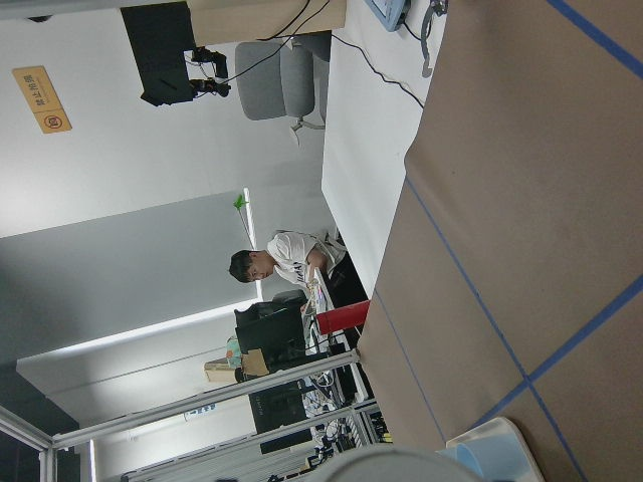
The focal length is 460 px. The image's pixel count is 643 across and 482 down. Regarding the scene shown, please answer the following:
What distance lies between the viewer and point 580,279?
1.610 feet

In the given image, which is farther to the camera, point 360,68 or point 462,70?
point 360,68

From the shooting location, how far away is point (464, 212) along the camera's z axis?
681mm

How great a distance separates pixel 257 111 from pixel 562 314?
7.845ft

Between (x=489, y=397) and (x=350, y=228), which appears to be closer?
(x=489, y=397)

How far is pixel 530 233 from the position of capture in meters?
0.550

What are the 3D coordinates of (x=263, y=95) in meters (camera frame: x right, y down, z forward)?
(-0.335, -0.815, 2.633)

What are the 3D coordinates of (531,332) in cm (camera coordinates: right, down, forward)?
(26.6, 11.9, 59.1)

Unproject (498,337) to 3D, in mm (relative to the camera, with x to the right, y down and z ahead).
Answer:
(254, 142, 670)

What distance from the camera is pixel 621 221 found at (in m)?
0.425

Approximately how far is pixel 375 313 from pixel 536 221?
0.714 meters

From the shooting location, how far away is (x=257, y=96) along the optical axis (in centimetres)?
262.6

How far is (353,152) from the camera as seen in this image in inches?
55.10

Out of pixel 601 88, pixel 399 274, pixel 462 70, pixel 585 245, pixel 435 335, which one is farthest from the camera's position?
pixel 399 274

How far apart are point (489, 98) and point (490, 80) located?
2.1 centimetres

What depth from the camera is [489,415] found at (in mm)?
750

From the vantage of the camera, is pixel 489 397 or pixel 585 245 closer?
pixel 585 245

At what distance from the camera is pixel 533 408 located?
2.049ft

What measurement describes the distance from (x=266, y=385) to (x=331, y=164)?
0.778 m

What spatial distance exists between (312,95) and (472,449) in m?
2.341

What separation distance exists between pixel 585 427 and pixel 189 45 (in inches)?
44.38

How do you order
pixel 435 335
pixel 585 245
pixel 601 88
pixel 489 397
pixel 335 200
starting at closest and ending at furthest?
pixel 601 88
pixel 585 245
pixel 489 397
pixel 435 335
pixel 335 200

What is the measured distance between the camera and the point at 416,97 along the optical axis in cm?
94.9
